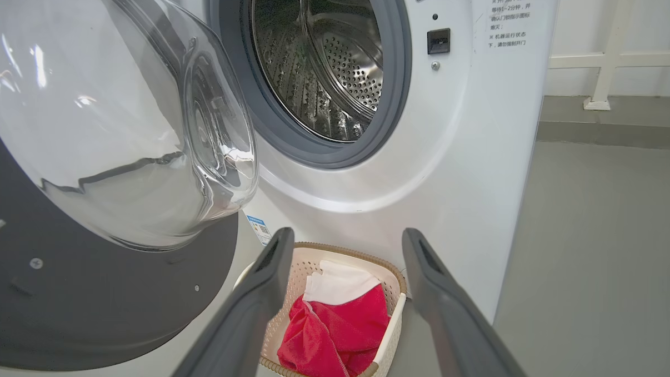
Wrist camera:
[INFO] distance camera to the surface at x=626, y=358 (cm): 39.0
[INFO] spatial distance the surface at x=107, y=358 to the surface at x=427, y=169 (cm): 38.9
[INFO] viewer distance to the surface at x=275, y=269 (cm): 8.4
[INFO] proximity winner the surface at x=254, y=38 vs the surface at x=566, y=34: surface at x=254, y=38
